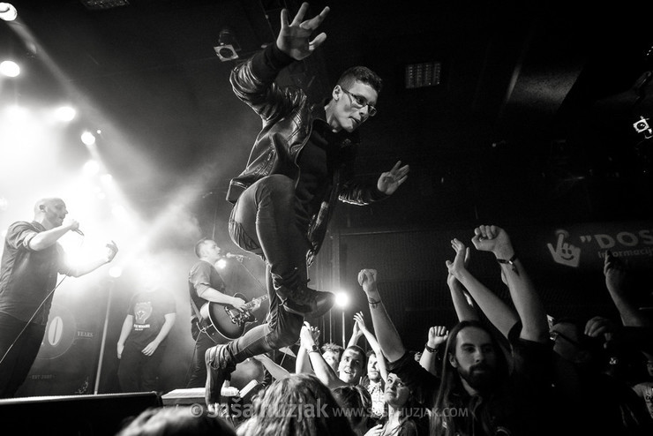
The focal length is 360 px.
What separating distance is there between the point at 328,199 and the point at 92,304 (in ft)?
19.3

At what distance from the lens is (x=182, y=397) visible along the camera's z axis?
8.85ft

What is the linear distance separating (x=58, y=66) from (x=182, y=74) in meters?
1.71

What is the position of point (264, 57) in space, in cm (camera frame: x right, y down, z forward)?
(-31, -79, 177)

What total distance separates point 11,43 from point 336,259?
5.73 metres

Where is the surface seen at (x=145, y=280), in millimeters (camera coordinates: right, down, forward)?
(-3462, 1188, 6809)

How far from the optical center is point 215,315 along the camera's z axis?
12.2 ft

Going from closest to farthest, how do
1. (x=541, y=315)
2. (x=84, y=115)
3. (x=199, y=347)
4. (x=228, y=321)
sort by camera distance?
(x=541, y=315)
(x=228, y=321)
(x=199, y=347)
(x=84, y=115)

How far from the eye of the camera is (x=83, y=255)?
7.31 metres

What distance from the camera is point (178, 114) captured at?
6176 mm

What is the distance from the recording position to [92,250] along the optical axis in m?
7.12

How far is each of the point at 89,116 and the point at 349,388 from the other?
247 inches

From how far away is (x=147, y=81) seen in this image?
5.46 meters

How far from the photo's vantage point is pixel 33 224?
4082 mm

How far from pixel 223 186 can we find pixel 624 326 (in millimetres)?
6548

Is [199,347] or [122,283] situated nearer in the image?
[199,347]

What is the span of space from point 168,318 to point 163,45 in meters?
4.44

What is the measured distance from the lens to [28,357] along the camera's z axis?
376 cm

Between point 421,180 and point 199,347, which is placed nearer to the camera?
point 199,347

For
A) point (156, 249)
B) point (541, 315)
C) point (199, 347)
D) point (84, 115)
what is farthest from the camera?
point (156, 249)

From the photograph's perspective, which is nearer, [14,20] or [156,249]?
[14,20]

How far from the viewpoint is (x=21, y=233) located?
3869mm

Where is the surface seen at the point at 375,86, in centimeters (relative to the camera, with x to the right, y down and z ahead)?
(31, -83, 224)
